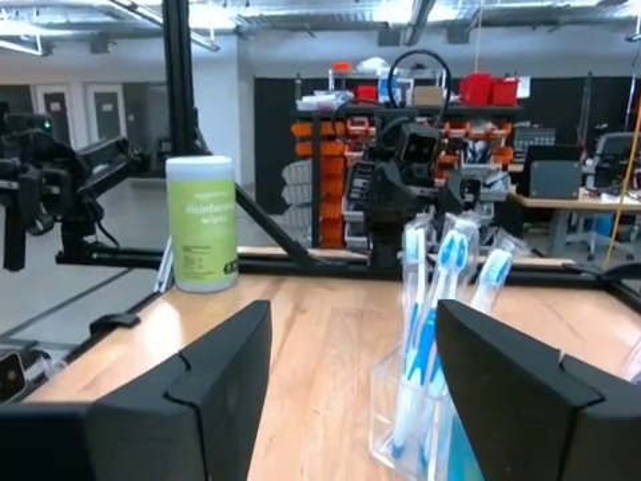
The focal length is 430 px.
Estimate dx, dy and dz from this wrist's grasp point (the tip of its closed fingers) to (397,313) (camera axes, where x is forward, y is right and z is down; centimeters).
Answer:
(51.7, 10.3, 8.7)

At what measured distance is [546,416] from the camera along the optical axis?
6.4 centimetres

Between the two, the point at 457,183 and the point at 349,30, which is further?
the point at 349,30

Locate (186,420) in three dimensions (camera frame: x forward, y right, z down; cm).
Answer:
(5.4, -1.7, 2.3)

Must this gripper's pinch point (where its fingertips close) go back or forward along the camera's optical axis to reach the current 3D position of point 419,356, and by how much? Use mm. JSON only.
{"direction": "forward", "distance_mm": 229}

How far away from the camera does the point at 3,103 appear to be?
492.8 cm

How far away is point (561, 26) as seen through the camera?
452.1cm

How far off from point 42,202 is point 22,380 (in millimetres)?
370

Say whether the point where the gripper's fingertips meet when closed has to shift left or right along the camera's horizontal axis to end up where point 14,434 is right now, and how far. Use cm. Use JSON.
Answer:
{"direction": "left", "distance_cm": 3.3}

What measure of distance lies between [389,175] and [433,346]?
258 millimetres

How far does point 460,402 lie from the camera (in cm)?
9.2

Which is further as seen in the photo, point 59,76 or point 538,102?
point 59,76

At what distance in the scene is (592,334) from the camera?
1.841 feet

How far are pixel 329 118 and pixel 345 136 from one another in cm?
19.0

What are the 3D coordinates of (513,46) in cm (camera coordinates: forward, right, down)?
(463.4, 207.6, -209.1)

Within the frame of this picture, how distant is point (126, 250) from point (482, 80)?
1.93 meters

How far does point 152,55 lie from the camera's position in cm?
514.1

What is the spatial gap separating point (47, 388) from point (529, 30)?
5426mm

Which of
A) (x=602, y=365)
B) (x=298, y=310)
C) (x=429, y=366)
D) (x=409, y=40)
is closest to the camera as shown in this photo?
(x=429, y=366)

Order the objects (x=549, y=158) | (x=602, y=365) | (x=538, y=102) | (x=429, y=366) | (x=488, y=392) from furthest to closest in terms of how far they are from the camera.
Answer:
(x=538, y=102)
(x=549, y=158)
(x=602, y=365)
(x=429, y=366)
(x=488, y=392)

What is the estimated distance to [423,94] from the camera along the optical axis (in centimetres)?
220.0

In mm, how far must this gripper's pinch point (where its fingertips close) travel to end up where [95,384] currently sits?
430

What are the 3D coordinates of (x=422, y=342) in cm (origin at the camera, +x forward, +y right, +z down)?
(34.1, 8.1, 8.1)

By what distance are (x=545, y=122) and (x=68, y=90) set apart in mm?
5442

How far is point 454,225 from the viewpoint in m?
0.35

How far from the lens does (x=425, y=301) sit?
353 millimetres

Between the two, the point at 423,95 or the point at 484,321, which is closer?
the point at 484,321
